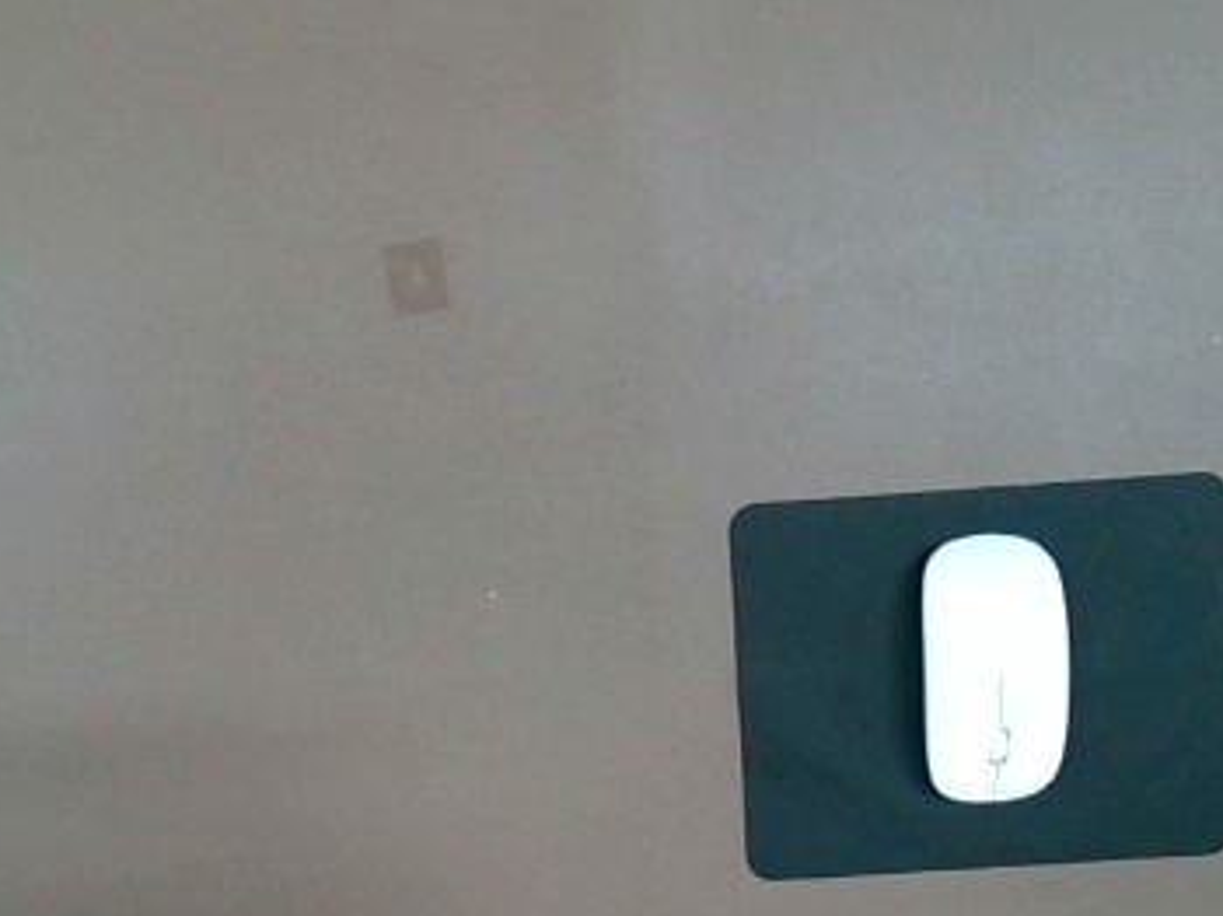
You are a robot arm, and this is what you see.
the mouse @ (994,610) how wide 5.9 cm
